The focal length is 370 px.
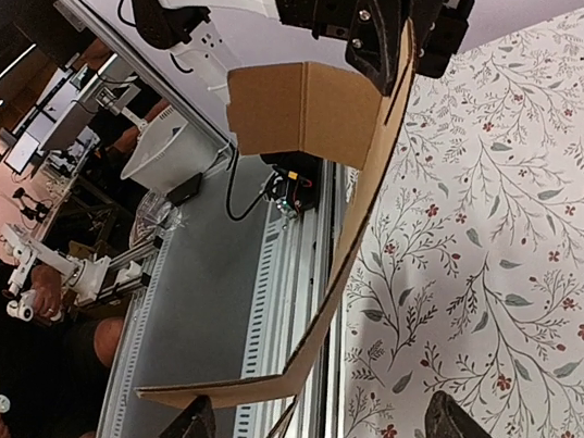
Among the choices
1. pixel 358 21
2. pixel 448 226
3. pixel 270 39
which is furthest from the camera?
pixel 270 39

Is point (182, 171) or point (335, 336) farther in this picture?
point (182, 171)

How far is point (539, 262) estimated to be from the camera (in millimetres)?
339

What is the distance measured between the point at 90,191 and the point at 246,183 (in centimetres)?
312.9

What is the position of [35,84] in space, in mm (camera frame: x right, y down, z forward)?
(-3544, -1836, 4042)

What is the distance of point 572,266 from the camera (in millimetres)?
310

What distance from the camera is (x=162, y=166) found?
3.170 feet

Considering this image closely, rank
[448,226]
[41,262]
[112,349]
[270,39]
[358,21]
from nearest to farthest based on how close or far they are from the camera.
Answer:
1. [358,21]
2. [448,226]
3. [270,39]
4. [112,349]
5. [41,262]

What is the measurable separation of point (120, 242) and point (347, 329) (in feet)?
10.60

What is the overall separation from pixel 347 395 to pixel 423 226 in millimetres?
236

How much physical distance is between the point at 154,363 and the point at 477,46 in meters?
0.92

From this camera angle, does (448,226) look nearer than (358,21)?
No

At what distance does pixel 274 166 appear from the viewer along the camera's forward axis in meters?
0.67

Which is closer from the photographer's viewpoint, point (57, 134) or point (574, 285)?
point (574, 285)

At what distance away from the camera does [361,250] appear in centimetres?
51.5

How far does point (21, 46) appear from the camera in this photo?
150.41 inches

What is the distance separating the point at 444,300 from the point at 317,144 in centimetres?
25.3

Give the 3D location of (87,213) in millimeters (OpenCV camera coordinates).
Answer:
(-1994, -57, 3253)

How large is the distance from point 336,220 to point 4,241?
900 mm

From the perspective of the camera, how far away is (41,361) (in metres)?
0.83

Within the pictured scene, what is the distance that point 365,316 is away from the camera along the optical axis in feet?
1.47

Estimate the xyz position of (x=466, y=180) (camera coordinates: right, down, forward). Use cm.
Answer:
(23.5, -5.2, 46.4)

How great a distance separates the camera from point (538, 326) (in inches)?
11.99
